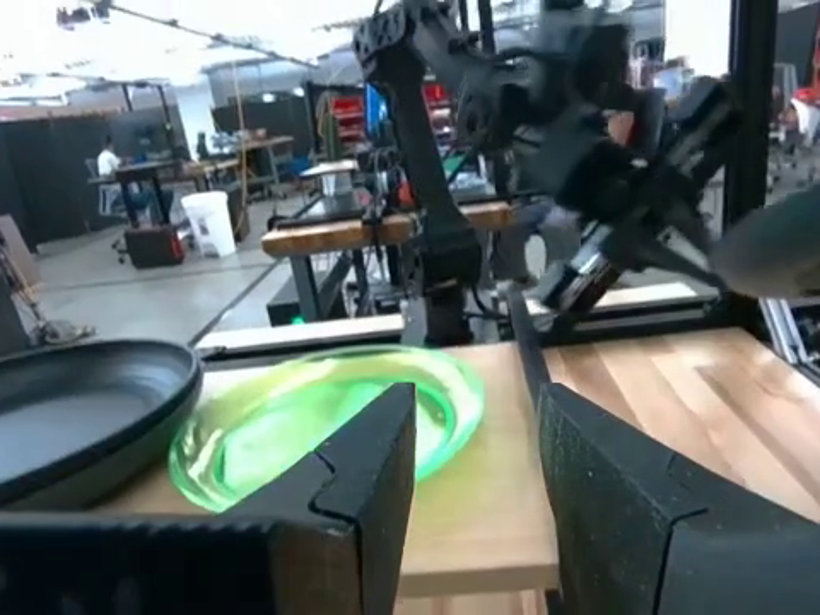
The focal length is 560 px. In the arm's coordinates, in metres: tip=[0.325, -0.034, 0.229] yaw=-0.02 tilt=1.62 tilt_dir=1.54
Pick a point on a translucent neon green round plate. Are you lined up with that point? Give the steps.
Translucent neon green round plate: pixel (253, 429)
Spot straight below the gripper: below the picture
Gap right in the picture ≈ -0.125 m
Gap up in the picture ≈ 0.178 m
Picture right, in the arm's axes = (cos(yaw), sin(yaw)) = (cos(-0.02), sin(-0.02)) = (1.000, -0.020)
Picture up, in the arm's axes = (-sin(yaw), cos(yaw)) = (0.020, 1.000)
Move = gap right × picture right + gap up × picture up = -0.125 × (1.000, -0.020) + 0.178 × (0.020, 1.000) = (-0.121, 0.180) m
New position = tip + move = (0.325, -0.034) + (-0.121, 0.180) = (0.204, 0.146) m
Distance to move = √((-0.121)² + 0.180²) = 0.217 m
Lined up (within 0.02 m)? 0.217 ≥ 0.02, so no
